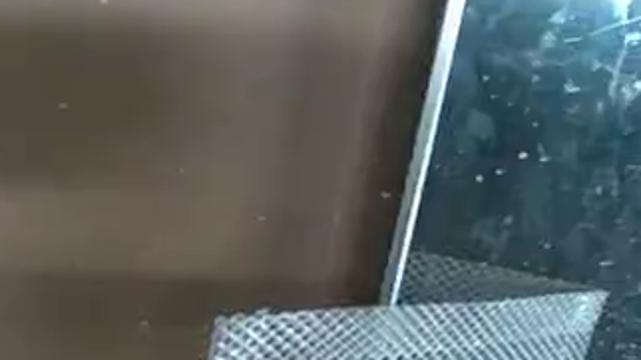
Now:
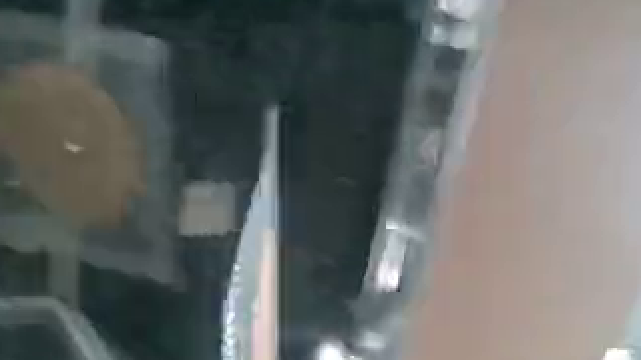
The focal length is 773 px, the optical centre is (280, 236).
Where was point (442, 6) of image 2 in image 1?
out of view
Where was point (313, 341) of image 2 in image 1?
out of view
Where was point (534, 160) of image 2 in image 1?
out of view
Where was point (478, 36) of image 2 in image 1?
out of view
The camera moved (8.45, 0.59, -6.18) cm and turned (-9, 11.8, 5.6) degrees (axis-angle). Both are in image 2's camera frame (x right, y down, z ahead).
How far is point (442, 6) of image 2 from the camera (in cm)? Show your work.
Same point in image 1: out of view, so can't triangulate
Estimated depth ≈ 32.0 cm
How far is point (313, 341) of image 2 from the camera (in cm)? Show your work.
Same point in image 1: out of view, so can't triangulate
Estimated depth ≈ 37.3 cm
